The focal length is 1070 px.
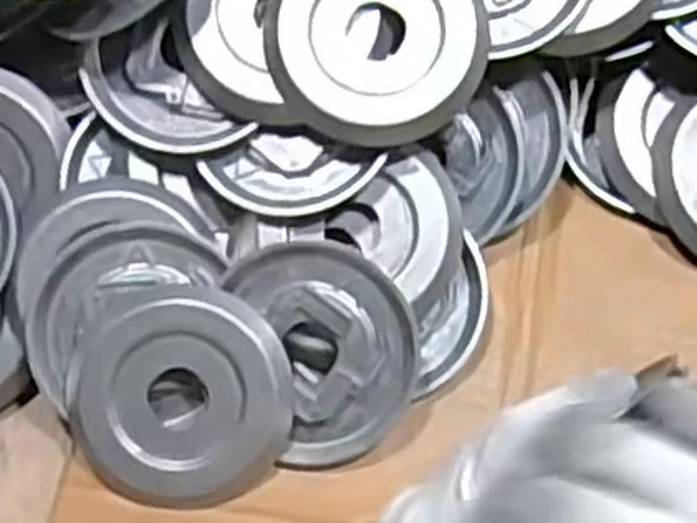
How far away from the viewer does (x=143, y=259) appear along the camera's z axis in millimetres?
422

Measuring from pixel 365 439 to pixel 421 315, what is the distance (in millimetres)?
53

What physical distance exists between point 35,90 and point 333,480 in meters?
0.20

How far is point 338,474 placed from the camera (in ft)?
1.38

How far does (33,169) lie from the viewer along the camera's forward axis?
43.3 cm

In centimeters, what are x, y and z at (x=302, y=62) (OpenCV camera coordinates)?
(-1.8, -7.6, 40.7)

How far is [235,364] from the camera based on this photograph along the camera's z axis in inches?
16.05

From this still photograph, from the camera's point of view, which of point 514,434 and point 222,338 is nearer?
point 514,434

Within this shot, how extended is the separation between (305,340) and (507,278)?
9.2 centimetres

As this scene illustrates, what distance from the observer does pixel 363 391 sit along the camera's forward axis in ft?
1.35

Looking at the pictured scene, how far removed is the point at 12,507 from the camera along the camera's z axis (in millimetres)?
428

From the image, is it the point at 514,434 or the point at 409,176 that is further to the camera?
the point at 409,176

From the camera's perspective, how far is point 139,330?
1.355 ft

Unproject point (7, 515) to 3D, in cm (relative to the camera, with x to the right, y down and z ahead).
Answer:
(-13.4, 10.0, 42.7)

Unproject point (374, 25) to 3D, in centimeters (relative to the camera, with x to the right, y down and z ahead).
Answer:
(1.0, -9.2, 41.4)

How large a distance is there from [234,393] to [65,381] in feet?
0.21

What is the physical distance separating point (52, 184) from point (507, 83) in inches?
7.48

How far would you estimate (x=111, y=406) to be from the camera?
41.3cm

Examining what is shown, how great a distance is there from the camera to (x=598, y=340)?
43.7 centimetres

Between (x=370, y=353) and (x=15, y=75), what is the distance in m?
0.18
